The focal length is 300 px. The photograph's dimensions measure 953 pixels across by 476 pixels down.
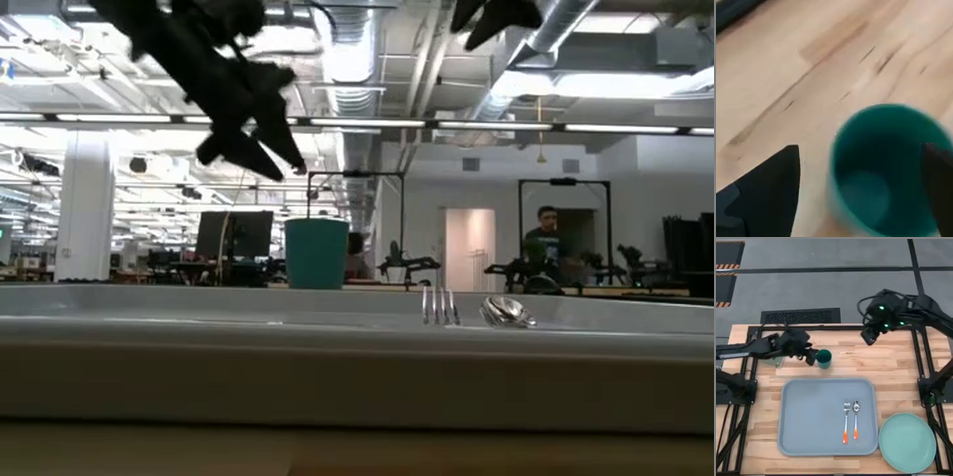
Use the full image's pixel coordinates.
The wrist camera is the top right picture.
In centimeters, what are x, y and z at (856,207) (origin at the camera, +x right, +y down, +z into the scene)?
(1.9, 7.5, 26.0)

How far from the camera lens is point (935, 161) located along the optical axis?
9.3cm

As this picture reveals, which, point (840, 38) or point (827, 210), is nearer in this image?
point (827, 210)

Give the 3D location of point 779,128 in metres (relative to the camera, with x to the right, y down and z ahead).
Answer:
(-0.051, 0.009, 0.283)

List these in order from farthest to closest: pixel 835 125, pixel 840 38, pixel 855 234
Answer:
pixel 840 38 → pixel 835 125 → pixel 855 234

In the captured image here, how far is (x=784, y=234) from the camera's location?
0.087 metres

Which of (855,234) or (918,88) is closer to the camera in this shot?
(855,234)

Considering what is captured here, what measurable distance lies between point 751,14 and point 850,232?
24.8cm

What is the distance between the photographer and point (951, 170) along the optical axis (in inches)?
3.32

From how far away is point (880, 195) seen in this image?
266mm

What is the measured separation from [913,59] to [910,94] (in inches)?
1.85

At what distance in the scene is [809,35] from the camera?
330 millimetres

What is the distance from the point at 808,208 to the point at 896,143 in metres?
0.095

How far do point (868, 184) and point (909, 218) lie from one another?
0.059 m

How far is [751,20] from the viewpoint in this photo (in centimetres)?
32.8

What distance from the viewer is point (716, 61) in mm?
302

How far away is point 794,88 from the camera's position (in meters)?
0.302
